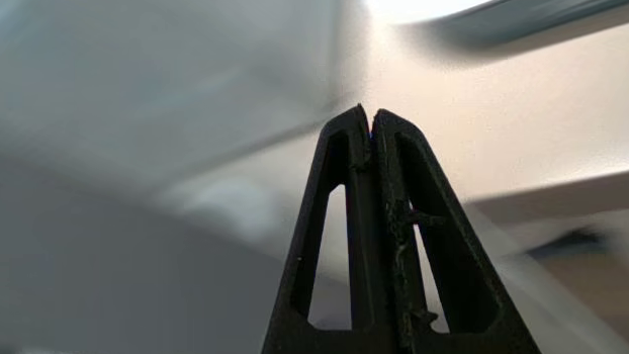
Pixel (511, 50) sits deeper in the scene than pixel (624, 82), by 6.8 cm.
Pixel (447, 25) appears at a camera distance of 51.3 cm.
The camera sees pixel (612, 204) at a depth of 46.2 cm.
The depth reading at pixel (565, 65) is 48.2 cm.
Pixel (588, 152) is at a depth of 44.8 cm.
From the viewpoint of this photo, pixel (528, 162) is 47.6 cm away.
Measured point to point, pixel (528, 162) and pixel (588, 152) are 4.3 cm apart.
